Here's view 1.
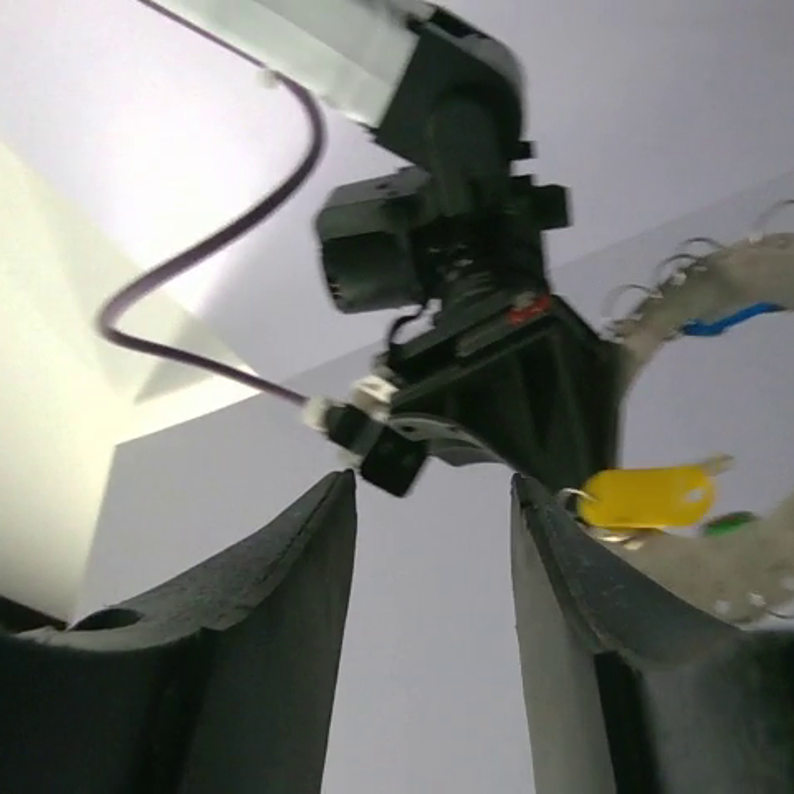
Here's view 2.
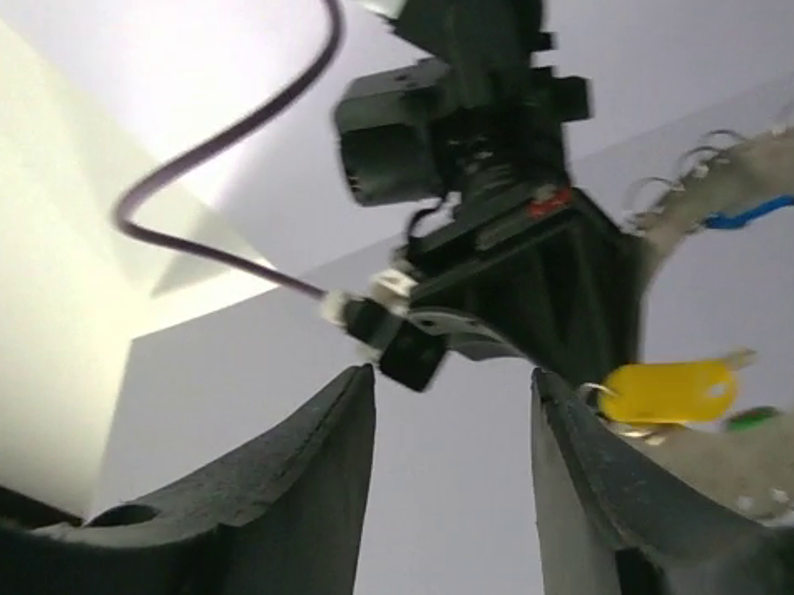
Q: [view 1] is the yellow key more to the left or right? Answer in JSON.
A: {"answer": "right"}
